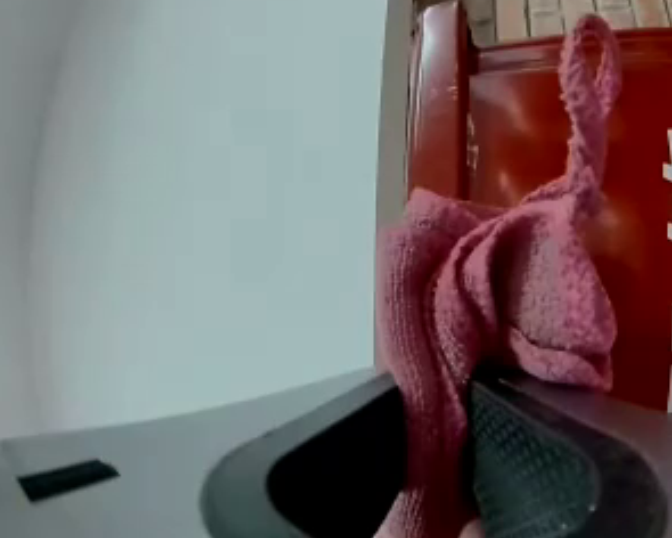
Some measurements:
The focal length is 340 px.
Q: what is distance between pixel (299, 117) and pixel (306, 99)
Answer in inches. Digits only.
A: 1.1
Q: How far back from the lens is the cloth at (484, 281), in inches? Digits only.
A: 3.6
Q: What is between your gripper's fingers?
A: A pink cloth
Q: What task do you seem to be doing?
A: Moving or hanging a cloth
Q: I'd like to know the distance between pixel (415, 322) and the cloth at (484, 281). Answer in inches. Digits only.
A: 0.9
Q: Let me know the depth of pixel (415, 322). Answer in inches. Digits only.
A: 4.0
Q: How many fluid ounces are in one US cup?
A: 8 fluid ounces
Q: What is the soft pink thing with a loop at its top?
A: It is a piece of pink cloth, like a small towel.
